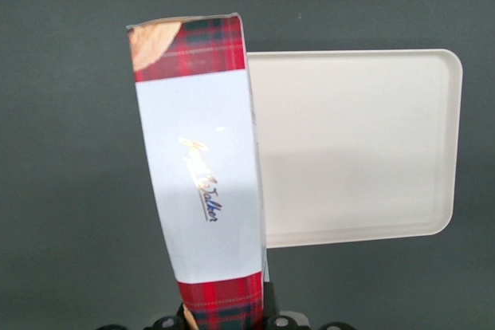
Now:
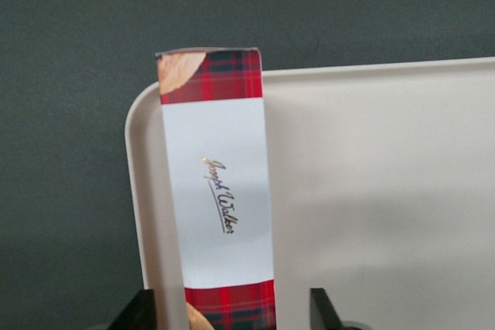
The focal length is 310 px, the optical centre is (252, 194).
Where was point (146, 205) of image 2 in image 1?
hidden
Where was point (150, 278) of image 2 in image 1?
hidden
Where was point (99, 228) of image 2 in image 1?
hidden
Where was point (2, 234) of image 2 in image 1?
[134, 121]
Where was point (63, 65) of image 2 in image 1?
hidden
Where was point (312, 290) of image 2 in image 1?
on the gripper
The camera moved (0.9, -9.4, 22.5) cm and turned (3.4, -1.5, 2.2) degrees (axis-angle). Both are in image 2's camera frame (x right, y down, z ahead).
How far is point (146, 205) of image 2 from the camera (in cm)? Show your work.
In image 1: hidden, so can't triangulate
Depth by eye ≈ 20.2 cm
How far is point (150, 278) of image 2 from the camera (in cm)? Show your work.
In image 1: hidden, so can't triangulate
Depth by eye ≈ 20.6 cm
